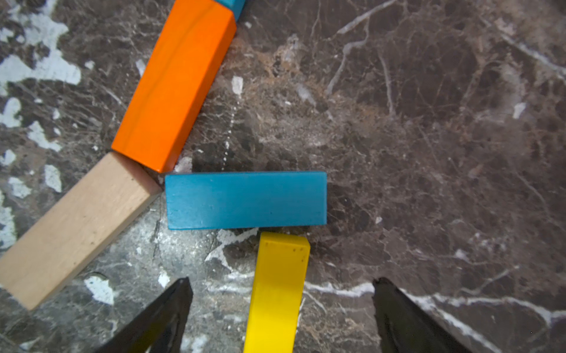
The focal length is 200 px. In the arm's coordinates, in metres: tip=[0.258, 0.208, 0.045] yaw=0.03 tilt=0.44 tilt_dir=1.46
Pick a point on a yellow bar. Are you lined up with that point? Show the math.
Yellow bar: at (276, 291)
Spot straight below the gripper: (279, 269)
Error right in the image ≈ -0.002 m
Error up in the image ≈ -0.012 m
Image right, in the arm's axes = (cos(yaw), sin(yaw)) = (cos(0.03), sin(0.03)) = (1.000, 0.030)
Image up, in the arm's axes = (-sin(yaw), cos(yaw)) = (-0.030, 1.000)
Move = error right * image right + error up * image up = -0.002 * (1.000, 0.030) + (-0.012) * (-0.030, 1.000) = (-0.002, -0.012) m
New position = tip + move = (0.258, 0.208) + (-0.002, -0.012) = (0.256, 0.196) m
Distance to move = sqrt((-0.002)^2 + (-0.012)^2) = 0.012 m
Lined up (within 0.02 m)? 0.012 < 0.02, so yes
